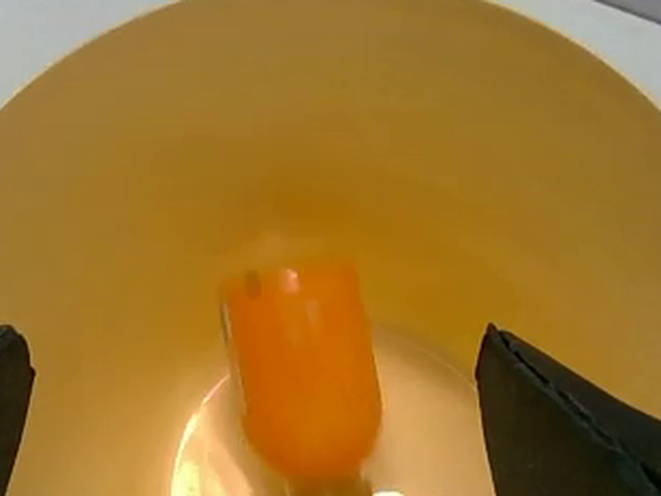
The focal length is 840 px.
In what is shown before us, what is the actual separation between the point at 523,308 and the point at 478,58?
10.1 cm

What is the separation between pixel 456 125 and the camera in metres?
0.303

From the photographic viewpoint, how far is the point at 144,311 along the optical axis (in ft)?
1.115

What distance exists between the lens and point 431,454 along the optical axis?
38.7cm

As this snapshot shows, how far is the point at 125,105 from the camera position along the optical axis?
0.281 metres

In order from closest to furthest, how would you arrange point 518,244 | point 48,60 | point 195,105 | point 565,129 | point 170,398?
1. point 565,129
2. point 195,105
3. point 518,244
4. point 170,398
5. point 48,60

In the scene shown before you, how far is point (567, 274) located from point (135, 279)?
16.3cm

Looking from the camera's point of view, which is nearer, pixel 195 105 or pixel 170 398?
pixel 195 105

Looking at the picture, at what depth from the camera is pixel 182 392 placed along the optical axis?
0.382 meters

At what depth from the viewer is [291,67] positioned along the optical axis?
0.969 ft

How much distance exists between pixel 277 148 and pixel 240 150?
0.014 m

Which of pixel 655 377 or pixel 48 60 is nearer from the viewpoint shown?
pixel 655 377

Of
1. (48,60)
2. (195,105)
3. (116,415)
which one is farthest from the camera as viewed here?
(48,60)

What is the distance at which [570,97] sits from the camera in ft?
0.879

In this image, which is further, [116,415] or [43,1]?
[43,1]

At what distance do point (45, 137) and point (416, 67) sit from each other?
0.127 metres

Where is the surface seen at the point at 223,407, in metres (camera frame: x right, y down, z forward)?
(-0.051, 0.076, 0.396)

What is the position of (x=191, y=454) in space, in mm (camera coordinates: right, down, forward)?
(-64, 95, 383)

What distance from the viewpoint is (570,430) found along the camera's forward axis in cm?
10.4

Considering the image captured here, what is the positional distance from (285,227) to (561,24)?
0.300m

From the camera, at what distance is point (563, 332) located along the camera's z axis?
1.012 feet

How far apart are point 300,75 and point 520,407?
0.196 metres

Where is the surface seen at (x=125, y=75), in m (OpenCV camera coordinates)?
(-0.068, -0.057, 0.274)
